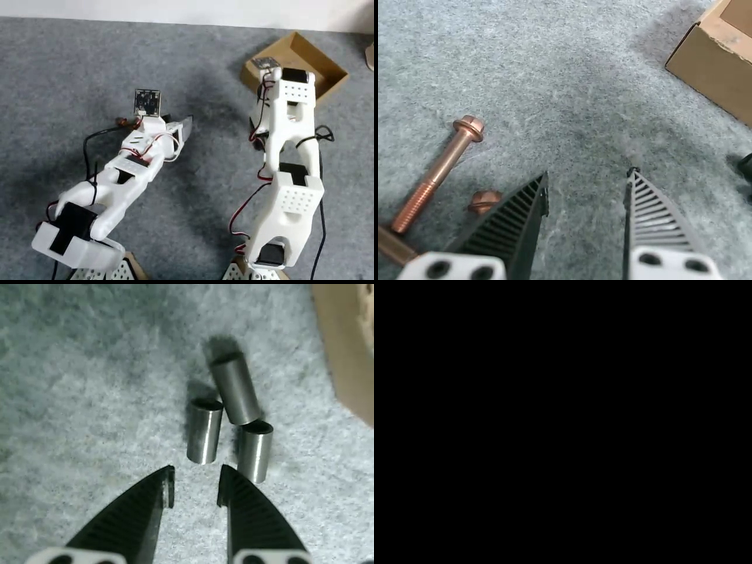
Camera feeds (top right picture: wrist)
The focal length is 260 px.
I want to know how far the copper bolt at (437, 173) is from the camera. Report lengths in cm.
The camera is 15.1 cm from the copper bolt at (437, 173).

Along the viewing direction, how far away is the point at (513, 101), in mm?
Approximately 199 mm.

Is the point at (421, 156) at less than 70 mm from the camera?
no

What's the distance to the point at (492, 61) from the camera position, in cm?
I'd estimate 21.5 cm.

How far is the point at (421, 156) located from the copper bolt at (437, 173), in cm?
Looks like 2.1 cm.

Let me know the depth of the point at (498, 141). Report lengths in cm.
17.9 cm from the camera.

